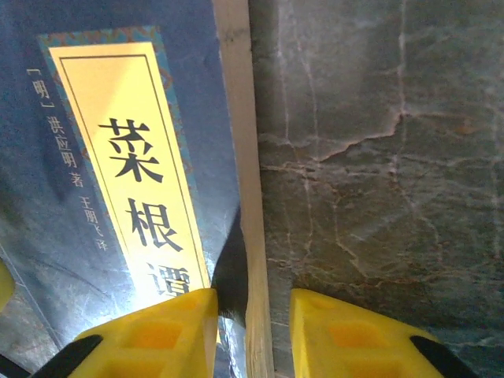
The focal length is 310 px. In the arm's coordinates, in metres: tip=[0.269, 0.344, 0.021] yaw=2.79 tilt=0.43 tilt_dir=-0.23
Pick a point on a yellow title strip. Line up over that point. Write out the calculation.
Yellow title strip: pixel (130, 165)
Spot straight below the gripper: (256, 302)
Error right in the picture ~ -0.033 m
Error up in the picture ~ 0.042 m
Picture right, in the arm's axes = (cos(yaw), sin(yaw)) = (cos(2.79), sin(2.79)) = (-0.939, 0.344)
Picture up, in the arm's axes = (-sin(yaw), cos(yaw)) = (-0.344, -0.939)
Move = error right * picture right + error up * picture up = -0.033 * (-0.939, 0.344) + 0.042 * (-0.344, -0.939) = (0.017, -0.051) m
Goal = tip + move = (0.269, 0.344) + (0.017, -0.051) = (0.286, 0.293) m
Distance to move = sqrt(0.017**2 + (-0.051)**2) = 0.054 m
Lined up already (within 0.02 m)? 0.054 >= 0.02, so no
